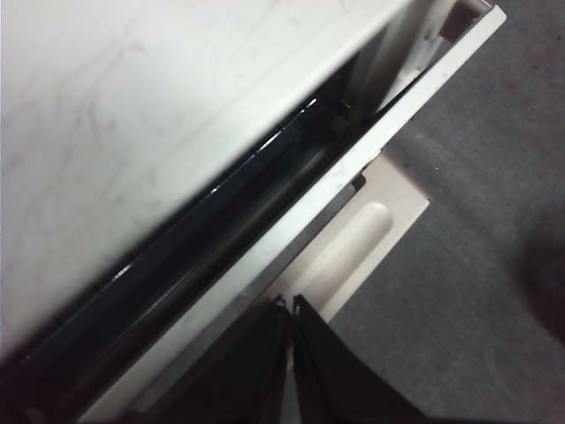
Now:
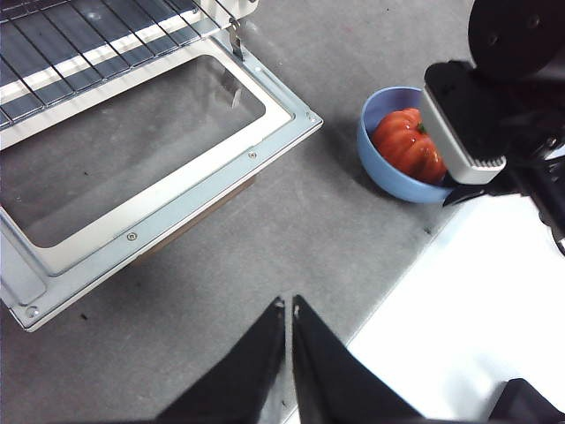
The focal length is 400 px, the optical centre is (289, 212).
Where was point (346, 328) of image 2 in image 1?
out of view
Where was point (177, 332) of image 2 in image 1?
out of view
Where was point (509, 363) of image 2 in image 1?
out of view
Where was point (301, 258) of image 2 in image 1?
out of view
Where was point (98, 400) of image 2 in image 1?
out of view
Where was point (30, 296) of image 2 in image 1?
out of view
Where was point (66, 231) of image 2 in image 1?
out of view
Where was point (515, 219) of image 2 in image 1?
out of view
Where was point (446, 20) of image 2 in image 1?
out of view
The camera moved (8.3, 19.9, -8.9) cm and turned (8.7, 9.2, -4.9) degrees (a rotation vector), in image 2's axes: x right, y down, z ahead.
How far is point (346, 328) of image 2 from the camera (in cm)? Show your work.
Same point in image 1: out of view, so can't triangulate
Depth ≈ 34.6 cm
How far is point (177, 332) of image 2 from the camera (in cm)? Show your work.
Same point in image 1: out of view, so can't triangulate
Depth ≈ 31.0 cm
